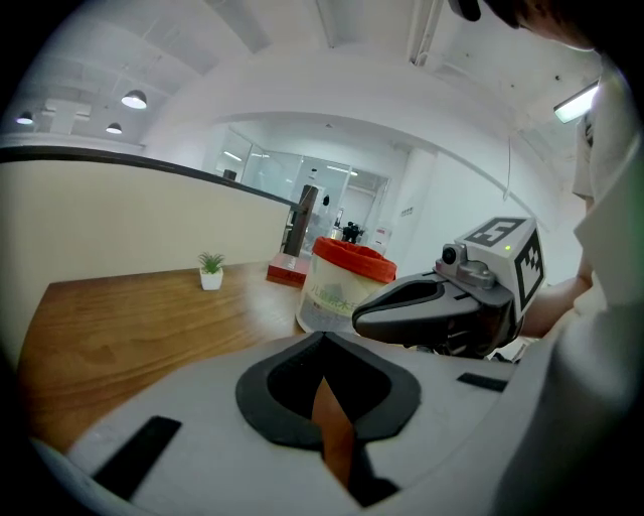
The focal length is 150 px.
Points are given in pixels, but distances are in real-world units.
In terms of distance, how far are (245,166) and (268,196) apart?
3.480 meters

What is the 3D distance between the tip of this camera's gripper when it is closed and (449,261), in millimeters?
135

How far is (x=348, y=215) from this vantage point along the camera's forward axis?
3899 millimetres

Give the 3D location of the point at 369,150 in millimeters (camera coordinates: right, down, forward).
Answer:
(1054, -2369, 2898)

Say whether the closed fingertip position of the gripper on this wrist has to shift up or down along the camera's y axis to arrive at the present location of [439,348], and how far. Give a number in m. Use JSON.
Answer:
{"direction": "down", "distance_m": 0.049}

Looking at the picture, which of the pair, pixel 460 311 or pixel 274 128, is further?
pixel 274 128

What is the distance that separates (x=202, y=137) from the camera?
2024 millimetres

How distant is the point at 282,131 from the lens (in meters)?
3.199

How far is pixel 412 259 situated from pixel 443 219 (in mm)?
553

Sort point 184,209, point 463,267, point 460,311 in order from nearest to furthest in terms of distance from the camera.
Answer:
point 460,311, point 463,267, point 184,209

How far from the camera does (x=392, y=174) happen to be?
9.545ft

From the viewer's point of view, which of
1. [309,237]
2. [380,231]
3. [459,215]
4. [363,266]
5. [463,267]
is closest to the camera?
[463,267]

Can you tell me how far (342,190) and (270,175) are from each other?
1.975 metres

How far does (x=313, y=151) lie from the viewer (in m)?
3.206

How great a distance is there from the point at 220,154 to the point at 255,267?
11.915 feet

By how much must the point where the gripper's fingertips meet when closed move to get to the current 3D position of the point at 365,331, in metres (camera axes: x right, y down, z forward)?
(0.027, 0.007, 0.004)

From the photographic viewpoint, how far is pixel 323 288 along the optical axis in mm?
274

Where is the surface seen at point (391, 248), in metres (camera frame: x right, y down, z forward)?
(1.051, -0.131, 2.178)

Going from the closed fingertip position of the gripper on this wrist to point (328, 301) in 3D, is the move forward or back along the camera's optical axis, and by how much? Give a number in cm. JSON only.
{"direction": "forward", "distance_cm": 16.1}

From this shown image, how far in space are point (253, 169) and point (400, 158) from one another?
143.88 inches

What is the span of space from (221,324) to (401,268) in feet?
5.472

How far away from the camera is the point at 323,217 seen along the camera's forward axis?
11.859 ft

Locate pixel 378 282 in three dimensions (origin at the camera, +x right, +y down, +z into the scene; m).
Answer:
(0.100, 0.045, 0.258)

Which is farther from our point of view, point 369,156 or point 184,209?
point 369,156

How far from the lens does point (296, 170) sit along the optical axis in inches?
137.46

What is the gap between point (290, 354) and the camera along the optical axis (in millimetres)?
72

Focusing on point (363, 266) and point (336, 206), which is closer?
point (363, 266)
